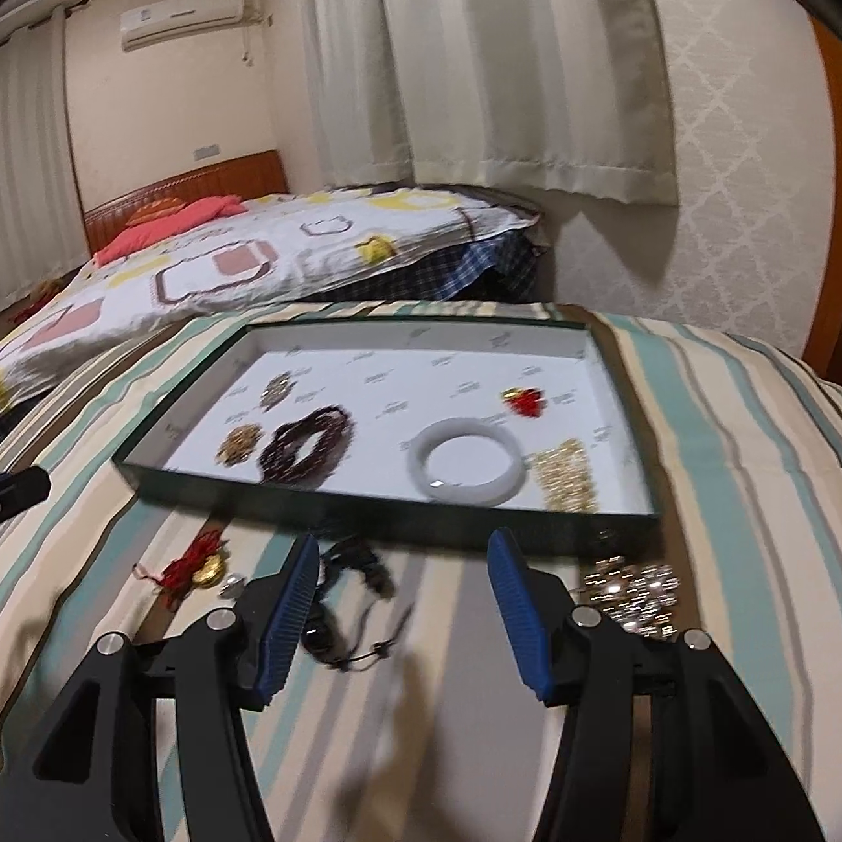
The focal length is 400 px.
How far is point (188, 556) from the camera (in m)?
0.192
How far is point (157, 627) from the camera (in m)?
0.165
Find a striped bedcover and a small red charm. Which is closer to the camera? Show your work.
Striped bedcover: pixel (724, 436), depth ≈ 22.7 cm
Small red charm: pixel (526, 401), depth ≈ 27.0 cm
Comparison: 22.7 < 27.0
Closer to the camera: striped bedcover
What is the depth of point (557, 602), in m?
0.079
